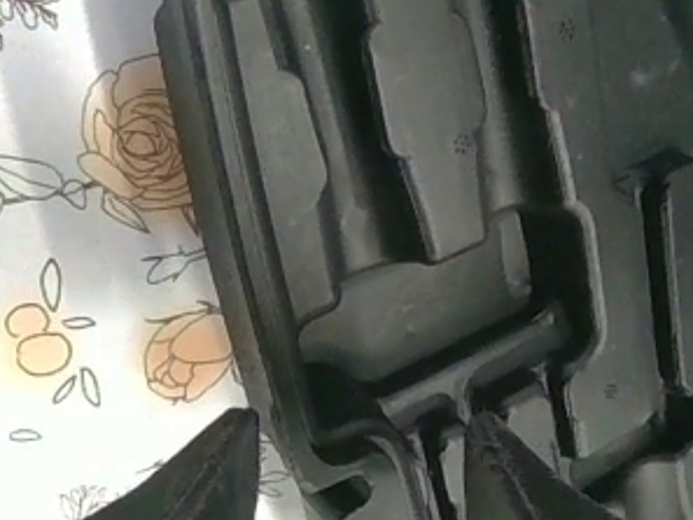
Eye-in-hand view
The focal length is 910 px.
- How far is point (687, 241) from where the picture was taken? A rough figure will do.
- About 7 inches
- How far is point (89, 371) from where the picture was taken? A rough figure will do.
- About 6 inches
- How far is point (66, 36) from where the picture was taken? A rough figure will do.
- About 6 inches
